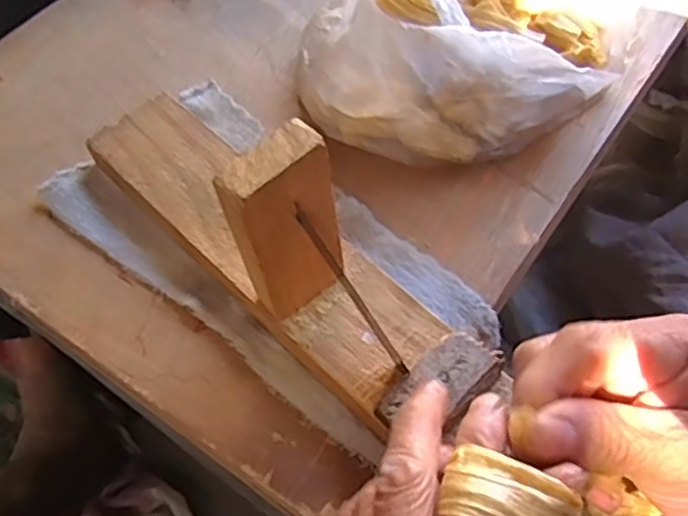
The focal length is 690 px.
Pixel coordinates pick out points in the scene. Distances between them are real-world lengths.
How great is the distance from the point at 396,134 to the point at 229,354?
0.514ft

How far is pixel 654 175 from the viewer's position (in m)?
0.96

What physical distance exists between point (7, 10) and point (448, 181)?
1.699ft

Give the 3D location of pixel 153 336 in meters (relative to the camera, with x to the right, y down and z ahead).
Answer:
(-0.099, 0.041, 0.359)

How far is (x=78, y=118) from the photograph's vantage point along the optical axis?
453 mm

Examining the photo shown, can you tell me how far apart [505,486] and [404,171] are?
0.23 metres

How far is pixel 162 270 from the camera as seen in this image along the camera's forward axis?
377mm

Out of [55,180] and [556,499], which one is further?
[55,180]

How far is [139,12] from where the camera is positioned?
1.651 feet

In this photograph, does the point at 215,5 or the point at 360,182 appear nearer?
the point at 360,182

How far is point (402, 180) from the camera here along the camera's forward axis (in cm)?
40.9

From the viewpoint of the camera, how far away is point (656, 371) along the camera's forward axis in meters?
0.24

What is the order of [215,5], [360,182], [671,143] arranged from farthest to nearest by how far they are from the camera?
[671,143] > [215,5] > [360,182]

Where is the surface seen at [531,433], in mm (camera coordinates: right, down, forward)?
(61, 57, 226)

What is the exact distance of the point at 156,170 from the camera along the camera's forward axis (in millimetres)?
392

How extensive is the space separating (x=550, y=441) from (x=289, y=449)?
0.14 m

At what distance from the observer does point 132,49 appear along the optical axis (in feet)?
1.58

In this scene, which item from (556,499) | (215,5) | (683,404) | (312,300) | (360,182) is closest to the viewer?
(556,499)

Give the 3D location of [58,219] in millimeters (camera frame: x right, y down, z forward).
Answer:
(-166, -23, 402)

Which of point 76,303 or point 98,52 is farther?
point 98,52

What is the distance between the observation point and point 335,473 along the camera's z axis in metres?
0.32

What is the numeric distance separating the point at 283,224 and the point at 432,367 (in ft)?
0.31

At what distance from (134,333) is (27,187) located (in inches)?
5.13
